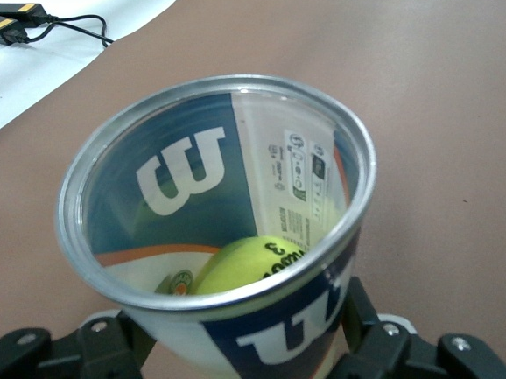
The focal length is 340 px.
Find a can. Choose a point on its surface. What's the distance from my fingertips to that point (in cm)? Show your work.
Where the fingertips would meet: pixel (255, 300), depth ~ 16.4 cm
Can: pixel (216, 160), depth ~ 15.9 cm
Ahead = object depth - fingertip depth = 15.9 - 16.4 = -0.5 cm
Right of the fingertips ~ -1.8 cm
Down from the fingertips ~ -6.8 cm
Straight-line distance = sqrt(ahead**2 + right**2 + down**2) = sqrt((-0.5)**2 + (-1.8)**2 + (-6.8)**2) = 7.1 cm
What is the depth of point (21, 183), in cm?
37.9
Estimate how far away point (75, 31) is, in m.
0.63
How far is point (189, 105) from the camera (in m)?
0.14
